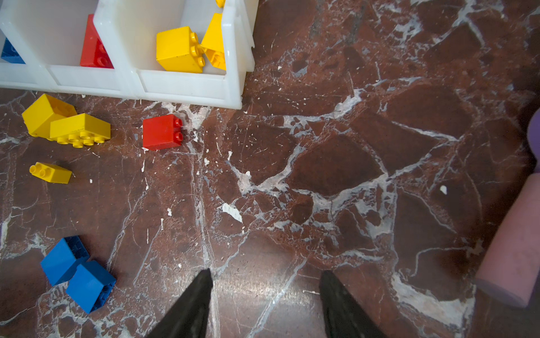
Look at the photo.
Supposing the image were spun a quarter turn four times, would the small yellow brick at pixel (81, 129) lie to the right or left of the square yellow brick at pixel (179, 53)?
left

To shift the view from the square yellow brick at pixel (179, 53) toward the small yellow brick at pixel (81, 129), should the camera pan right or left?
left

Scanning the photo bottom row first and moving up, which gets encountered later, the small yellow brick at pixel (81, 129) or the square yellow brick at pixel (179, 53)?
the square yellow brick

